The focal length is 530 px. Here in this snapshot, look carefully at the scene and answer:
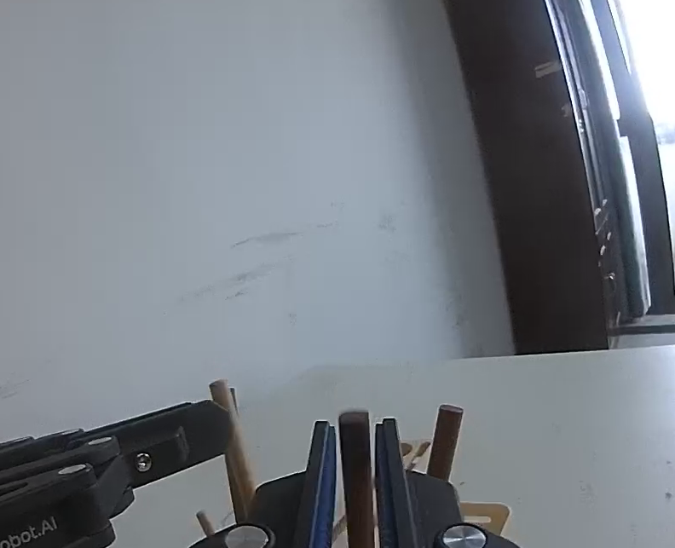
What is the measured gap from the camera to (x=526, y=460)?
519 mm

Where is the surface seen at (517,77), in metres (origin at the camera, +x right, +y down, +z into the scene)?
(0.718, -0.813, 1.940)

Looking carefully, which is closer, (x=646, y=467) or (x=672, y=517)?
(x=672, y=517)

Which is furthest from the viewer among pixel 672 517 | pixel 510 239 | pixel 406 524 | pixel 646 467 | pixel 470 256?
pixel 510 239

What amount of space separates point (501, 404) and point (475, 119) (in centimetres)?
169.0

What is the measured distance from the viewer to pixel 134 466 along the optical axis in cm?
14.1

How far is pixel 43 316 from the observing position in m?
0.685

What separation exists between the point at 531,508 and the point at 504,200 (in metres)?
1.845

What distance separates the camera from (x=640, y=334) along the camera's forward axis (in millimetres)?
2497

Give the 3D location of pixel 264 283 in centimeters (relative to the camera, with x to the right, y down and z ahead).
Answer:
(-14.8, 1.8, 105.8)

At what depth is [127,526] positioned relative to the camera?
0.571 metres

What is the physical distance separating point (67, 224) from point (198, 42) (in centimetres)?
47.8

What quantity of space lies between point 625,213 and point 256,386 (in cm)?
244.4

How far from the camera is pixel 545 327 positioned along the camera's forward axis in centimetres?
215.9

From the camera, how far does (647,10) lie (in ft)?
7.739

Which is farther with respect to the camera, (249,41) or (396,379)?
(249,41)

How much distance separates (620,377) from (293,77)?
0.972m

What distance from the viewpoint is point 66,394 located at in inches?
27.31

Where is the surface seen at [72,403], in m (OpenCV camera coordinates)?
(-0.400, 0.186, 0.700)

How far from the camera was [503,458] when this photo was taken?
1.767ft

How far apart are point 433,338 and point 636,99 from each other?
6.776 ft

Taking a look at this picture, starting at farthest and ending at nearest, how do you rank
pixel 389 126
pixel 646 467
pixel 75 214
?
1. pixel 389 126
2. pixel 75 214
3. pixel 646 467

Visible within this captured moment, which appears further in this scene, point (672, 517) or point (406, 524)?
point (672, 517)
